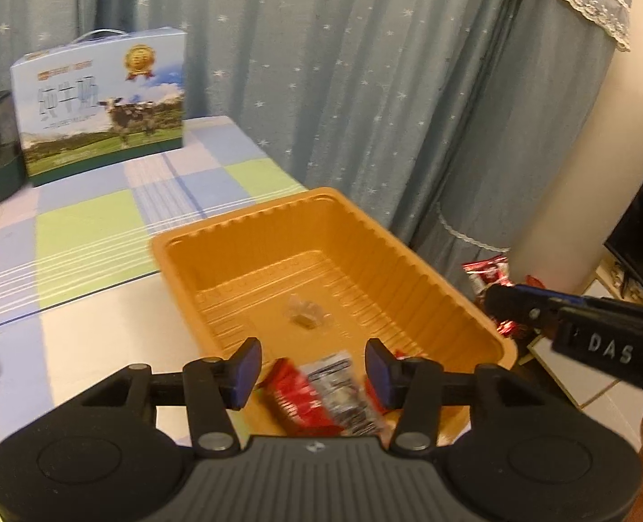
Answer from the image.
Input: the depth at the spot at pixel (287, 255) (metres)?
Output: 0.374m.
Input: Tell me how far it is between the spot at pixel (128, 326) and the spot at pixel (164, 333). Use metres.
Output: 0.037m.
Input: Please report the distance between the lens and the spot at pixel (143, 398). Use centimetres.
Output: 7.3cm.
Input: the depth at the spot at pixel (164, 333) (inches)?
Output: 10.9in.
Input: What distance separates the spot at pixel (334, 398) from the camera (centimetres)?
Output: 23.3cm.
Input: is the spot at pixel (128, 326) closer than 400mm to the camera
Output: Yep.
